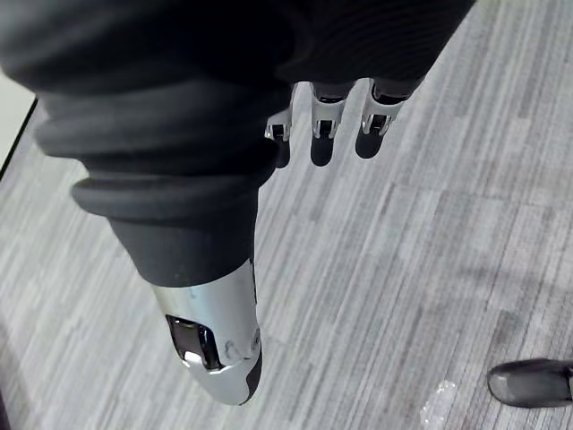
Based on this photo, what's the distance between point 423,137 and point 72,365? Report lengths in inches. About 63.5 inches apart.
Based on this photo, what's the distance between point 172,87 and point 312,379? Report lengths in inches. About 28.7 inches apart.
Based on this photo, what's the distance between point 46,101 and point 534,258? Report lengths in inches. About 29.5 inches apart.
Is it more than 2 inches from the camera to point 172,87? yes
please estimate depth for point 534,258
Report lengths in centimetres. The depth is 53.6 centimetres.
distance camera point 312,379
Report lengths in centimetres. The camera is 66.6 centimetres from point 312,379.
